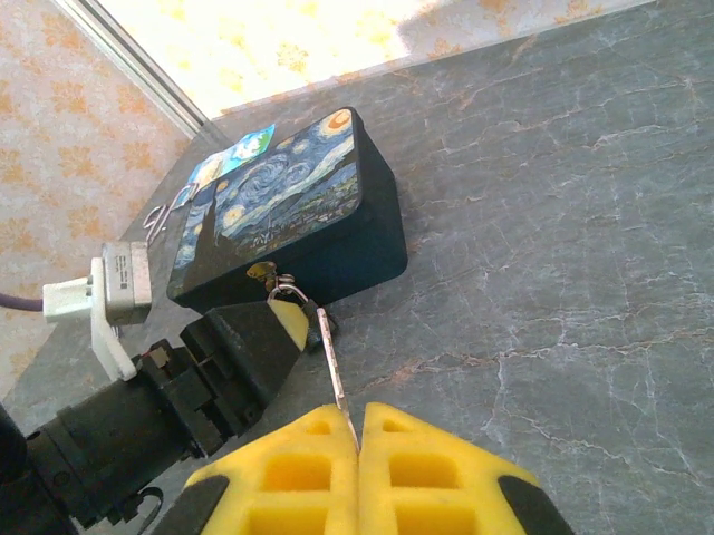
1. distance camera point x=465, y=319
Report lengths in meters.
Around 0.272 meters.
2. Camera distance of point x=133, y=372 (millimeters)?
Around 226 millimeters.
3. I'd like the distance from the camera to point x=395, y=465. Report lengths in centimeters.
Around 7.0 centimeters.
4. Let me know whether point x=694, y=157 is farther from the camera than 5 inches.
Yep.
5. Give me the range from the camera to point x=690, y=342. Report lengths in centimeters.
Around 20.3 centimeters.
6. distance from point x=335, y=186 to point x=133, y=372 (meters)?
Around 0.163 meters.
